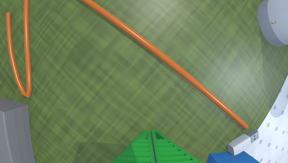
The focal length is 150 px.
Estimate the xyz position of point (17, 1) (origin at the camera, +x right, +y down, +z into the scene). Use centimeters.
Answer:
(-12.2, -7.7, 9.8)

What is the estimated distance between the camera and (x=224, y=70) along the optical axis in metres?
0.113

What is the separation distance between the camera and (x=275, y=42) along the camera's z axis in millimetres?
108

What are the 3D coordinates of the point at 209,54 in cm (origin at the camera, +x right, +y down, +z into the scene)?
(5.1, -2.1, 11.2)

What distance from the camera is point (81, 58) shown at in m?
0.106

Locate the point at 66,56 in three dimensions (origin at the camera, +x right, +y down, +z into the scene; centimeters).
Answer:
(-5.9, -1.9, 10.5)

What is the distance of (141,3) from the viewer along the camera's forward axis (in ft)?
0.349

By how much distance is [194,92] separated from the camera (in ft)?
0.369

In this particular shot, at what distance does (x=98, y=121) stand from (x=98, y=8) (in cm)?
8.4

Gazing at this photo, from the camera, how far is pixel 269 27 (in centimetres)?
10.2

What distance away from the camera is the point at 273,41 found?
0.110 meters

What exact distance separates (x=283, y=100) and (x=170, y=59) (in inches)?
5.60

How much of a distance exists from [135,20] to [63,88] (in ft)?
0.245

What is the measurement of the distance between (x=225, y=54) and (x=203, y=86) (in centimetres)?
3.5

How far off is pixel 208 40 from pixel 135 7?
2.46 inches

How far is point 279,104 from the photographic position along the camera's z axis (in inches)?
4.73

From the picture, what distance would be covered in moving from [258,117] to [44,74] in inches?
7.72

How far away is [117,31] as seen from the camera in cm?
10.7
